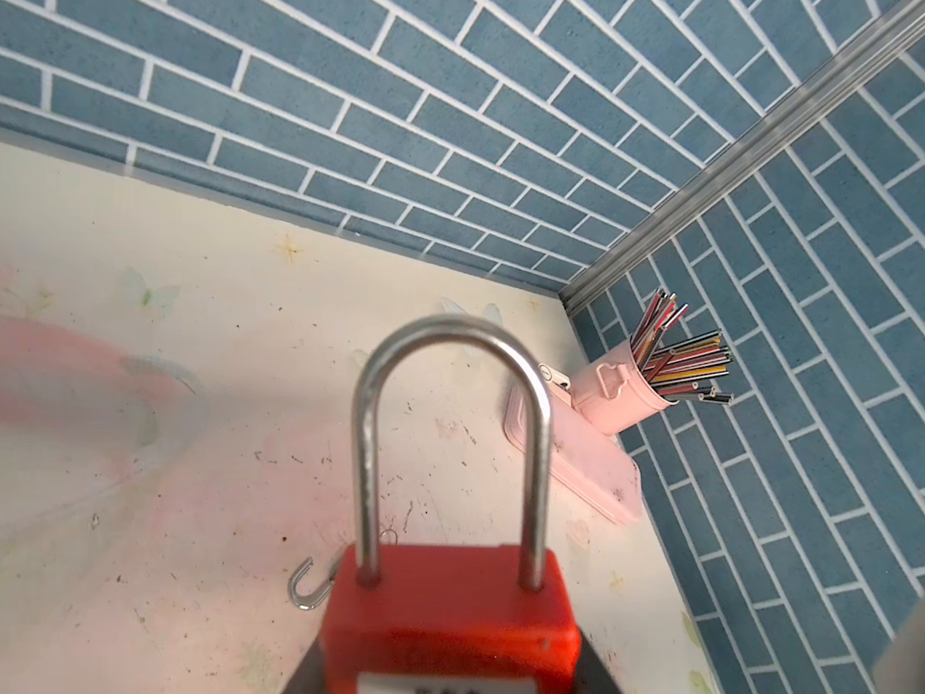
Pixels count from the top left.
Robot, how far forward along the gripper's pointing direction is the shackle from your fingertips, in m? Use a full sentence.
Moving straight along its axis, the tool tip reaches the level of the shackle after 0.012 m.
I want to point straight at the red padlock. In my camera view, up or down? Use a full sentence.
To be aimed dead at the red padlock, I should move in my camera view up.
How far across, left or right, is the shackle from the jaws, in m? Use a full sentence.
Compared with the fingertips, the shackle sits off to the side by 0.007 m left.
